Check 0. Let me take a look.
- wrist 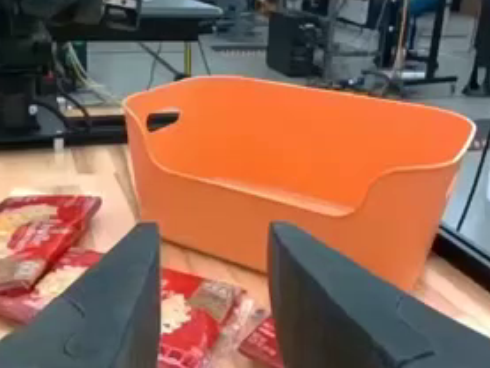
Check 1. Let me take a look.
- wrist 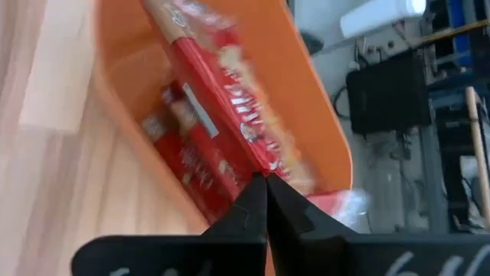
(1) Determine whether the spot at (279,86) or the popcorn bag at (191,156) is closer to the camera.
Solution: The popcorn bag at (191,156) is nearer the lens.
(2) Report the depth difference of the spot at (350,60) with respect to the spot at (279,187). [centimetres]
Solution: Something like 245.4 centimeters.
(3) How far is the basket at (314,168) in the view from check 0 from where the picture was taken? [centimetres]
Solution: Depth: 59.1 centimeters.
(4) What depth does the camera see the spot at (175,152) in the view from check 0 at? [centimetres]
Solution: Somewhere near 59.8 centimeters.
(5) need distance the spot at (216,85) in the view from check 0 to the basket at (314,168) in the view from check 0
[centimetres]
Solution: I get 13.6 centimeters.
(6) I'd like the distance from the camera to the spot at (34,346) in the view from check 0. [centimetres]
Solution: About 6.0 centimeters from the camera.
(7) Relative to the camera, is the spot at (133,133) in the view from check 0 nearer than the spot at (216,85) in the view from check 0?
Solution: yes
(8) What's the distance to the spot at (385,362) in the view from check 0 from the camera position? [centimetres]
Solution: Close to 6.5 centimeters.
